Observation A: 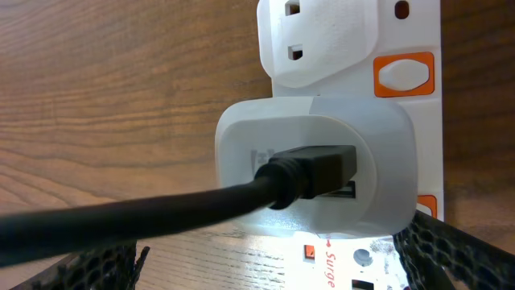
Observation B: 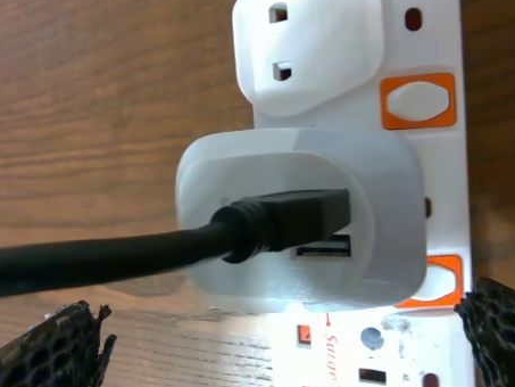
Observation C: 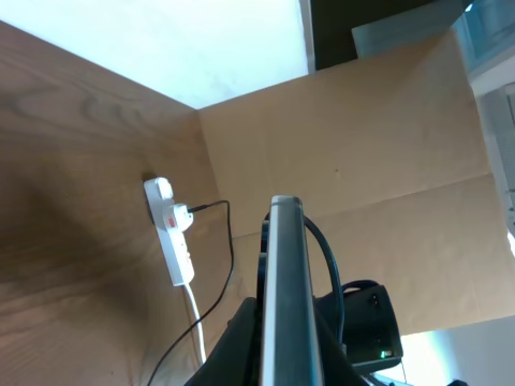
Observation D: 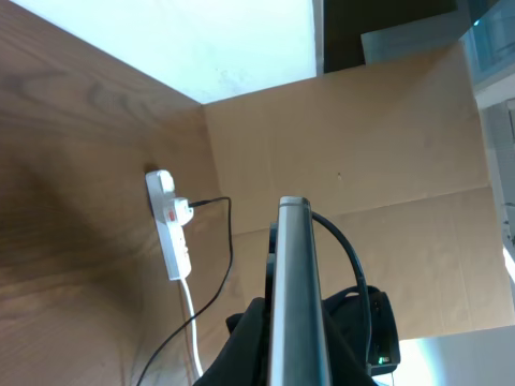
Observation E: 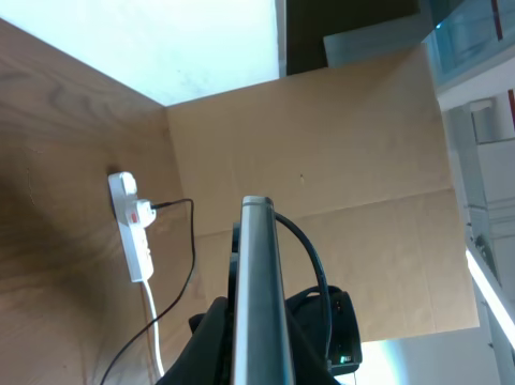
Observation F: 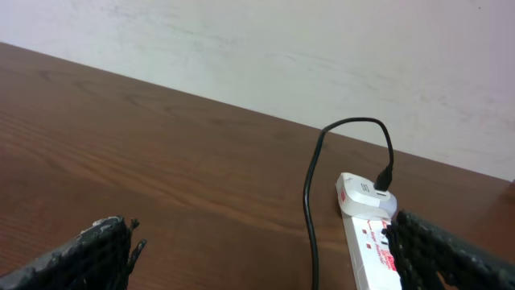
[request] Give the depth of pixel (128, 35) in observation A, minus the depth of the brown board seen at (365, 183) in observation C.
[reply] -79.8 centimeters
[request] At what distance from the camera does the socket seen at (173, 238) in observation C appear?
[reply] Around 65.8 centimeters
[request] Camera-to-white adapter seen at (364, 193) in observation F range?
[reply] Around 33.2 centimeters
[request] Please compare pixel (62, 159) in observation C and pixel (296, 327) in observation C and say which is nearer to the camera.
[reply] Pixel (296, 327) in observation C
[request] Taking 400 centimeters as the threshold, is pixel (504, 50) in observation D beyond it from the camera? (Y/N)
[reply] N
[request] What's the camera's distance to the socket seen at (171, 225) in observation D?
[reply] Around 64.6 centimeters
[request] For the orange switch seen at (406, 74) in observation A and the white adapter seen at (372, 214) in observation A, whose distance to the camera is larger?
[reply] The orange switch
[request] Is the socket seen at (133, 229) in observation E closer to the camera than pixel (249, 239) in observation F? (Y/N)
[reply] N
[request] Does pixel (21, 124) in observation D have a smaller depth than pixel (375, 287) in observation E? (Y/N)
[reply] Y
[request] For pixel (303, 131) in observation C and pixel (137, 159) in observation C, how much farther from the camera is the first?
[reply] Around 34.7 centimeters
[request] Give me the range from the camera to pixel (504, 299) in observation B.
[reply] Around 7.7 centimeters
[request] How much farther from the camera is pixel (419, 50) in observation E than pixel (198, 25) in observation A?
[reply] 79.2 centimeters
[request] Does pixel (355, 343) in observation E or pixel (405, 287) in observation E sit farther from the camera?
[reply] Pixel (405, 287) in observation E
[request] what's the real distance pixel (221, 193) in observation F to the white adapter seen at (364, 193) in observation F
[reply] Around 18.9 centimeters
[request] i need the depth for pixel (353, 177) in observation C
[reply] Around 99.1 centimeters
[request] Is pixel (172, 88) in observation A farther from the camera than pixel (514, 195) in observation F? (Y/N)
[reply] N
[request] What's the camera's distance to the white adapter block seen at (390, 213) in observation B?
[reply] Around 8.0 centimeters
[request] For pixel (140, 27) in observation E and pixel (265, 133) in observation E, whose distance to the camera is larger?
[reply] Pixel (265, 133) in observation E
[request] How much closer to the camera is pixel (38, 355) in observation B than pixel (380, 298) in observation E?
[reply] 93.4 centimeters
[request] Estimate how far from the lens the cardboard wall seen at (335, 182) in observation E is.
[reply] Around 100.9 centimeters
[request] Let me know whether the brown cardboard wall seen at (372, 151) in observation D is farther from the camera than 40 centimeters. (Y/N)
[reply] Y
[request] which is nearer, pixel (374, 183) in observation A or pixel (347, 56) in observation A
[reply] Pixel (374, 183) in observation A
